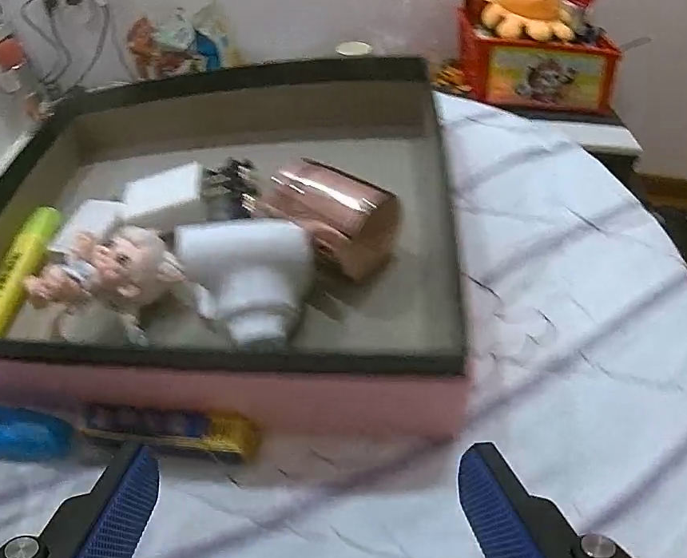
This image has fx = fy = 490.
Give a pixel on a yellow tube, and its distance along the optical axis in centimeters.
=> (x=14, y=271), 26.0 centimeters
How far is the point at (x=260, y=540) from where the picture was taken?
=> Somewhere near 16.8 centimeters.
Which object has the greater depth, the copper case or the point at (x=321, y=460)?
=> The copper case is further.
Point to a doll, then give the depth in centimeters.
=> (x=123, y=266), 22.1 centimeters
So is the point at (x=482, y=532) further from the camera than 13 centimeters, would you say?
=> no
